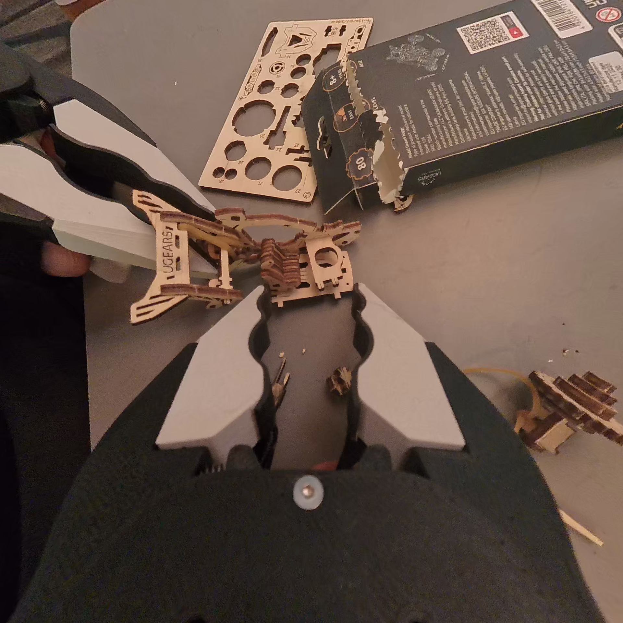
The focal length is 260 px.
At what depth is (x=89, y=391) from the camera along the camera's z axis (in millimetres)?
171

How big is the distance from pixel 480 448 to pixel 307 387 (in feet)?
0.312

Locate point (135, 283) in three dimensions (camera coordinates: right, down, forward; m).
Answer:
(-0.126, -0.020, 0.187)

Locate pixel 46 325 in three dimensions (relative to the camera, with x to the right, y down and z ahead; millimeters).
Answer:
(-195, 10, 192)

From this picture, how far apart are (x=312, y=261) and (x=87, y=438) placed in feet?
0.591

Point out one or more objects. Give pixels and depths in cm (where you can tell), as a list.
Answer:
- black cardboard box (472, 111): 13.9 cm
- thin stick (582, 529): 10.6 cm
- punched-out wooden sheet (269, 118): 20.2 cm
- rubber band (536, 393)

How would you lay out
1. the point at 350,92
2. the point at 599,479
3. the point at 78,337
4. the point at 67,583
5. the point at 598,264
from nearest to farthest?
1. the point at 67,583
2. the point at 599,479
3. the point at 598,264
4. the point at 350,92
5. the point at 78,337

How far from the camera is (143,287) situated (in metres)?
0.185

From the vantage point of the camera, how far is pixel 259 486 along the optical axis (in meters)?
0.050

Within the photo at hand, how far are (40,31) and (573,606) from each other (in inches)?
118.08

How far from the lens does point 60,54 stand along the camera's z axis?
60.76 inches

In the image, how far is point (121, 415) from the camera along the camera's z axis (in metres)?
0.067

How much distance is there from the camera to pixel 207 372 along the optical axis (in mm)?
80

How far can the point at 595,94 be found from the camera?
0.424 ft

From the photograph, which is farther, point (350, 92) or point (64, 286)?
point (64, 286)

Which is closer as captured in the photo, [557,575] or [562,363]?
[557,575]

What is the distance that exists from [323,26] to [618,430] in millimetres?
314

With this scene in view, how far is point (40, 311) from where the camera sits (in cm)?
19.6
